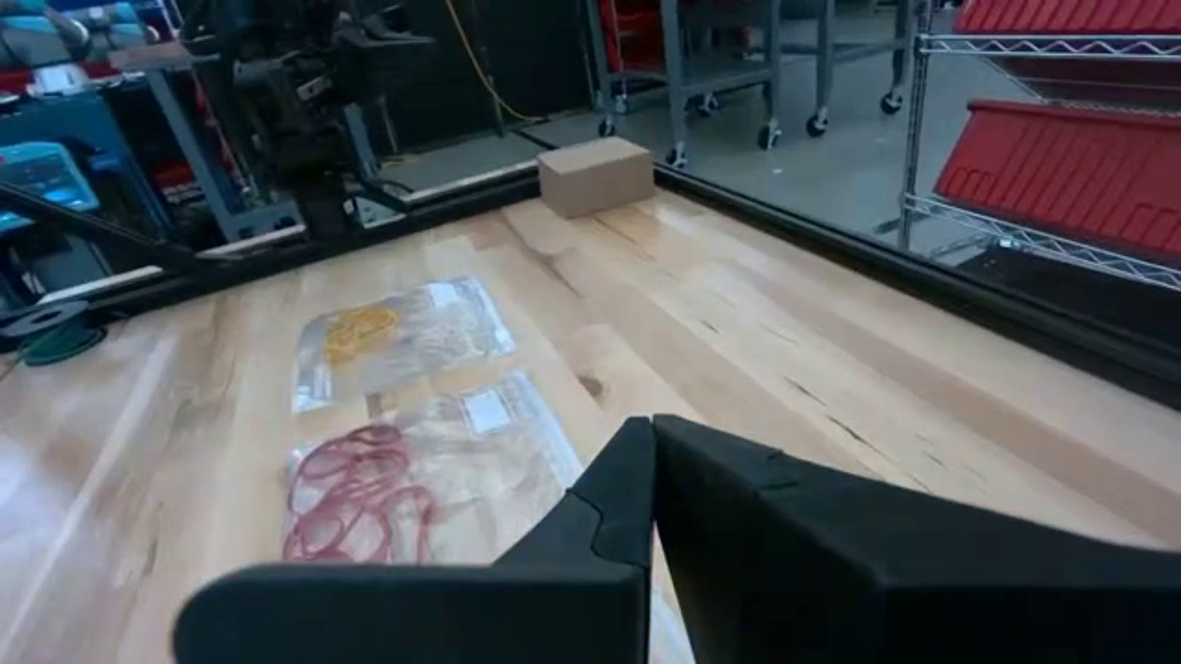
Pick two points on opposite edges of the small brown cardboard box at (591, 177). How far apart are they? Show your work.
Physical size ≈ 12.5 cm
Edges: (541, 190), (652, 162)
Size in pixels = √((652 - 541)² + (190 - 162)²) = 114 px
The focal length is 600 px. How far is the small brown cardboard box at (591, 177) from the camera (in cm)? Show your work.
Distance from the camera = focal length · physical size / size in pixels = 600 · 12.5 / 114 = 65.8 cm
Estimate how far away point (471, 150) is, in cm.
359.2
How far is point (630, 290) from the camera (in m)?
0.47
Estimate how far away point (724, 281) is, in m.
0.46
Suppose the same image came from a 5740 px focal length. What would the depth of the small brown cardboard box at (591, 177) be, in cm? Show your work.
Distance from the camera = focal length · physical size / size in pixels = 5740 · 12.5 / 114 = 629.4 cm
